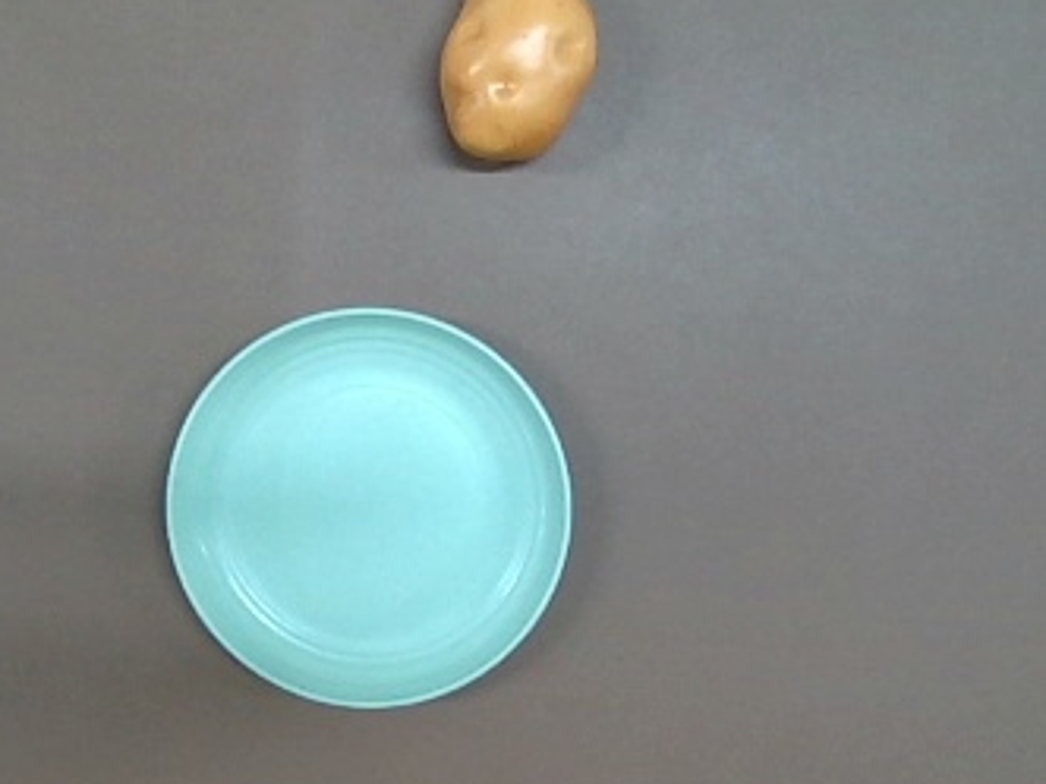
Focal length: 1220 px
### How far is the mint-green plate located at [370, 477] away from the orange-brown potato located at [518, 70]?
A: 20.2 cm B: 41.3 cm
A: 20.2 cm

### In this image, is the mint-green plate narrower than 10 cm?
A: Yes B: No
B: No

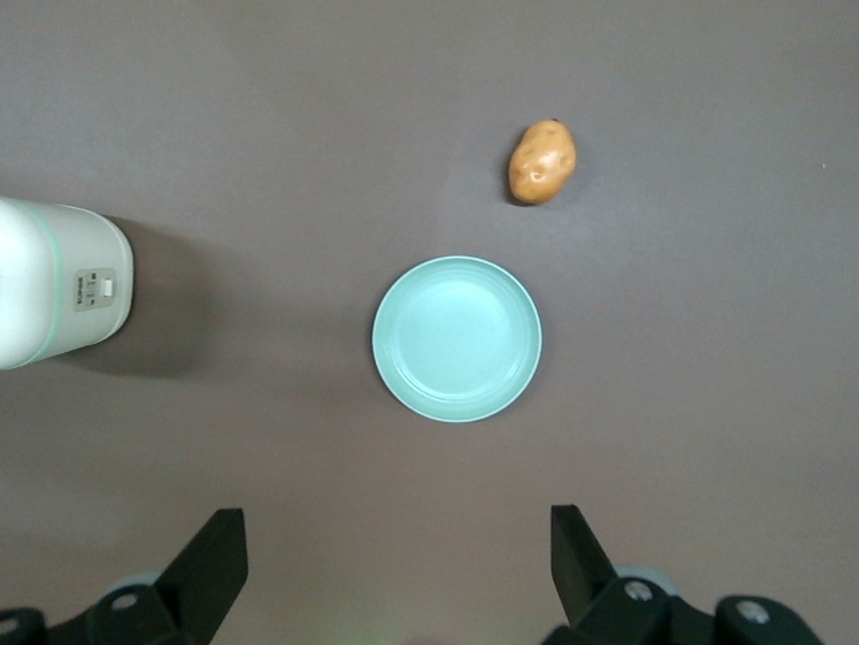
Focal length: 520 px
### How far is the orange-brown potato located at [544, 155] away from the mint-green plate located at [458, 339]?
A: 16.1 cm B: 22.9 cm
B: 22.9 cm

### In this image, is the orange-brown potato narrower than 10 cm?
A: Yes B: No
A: Yes

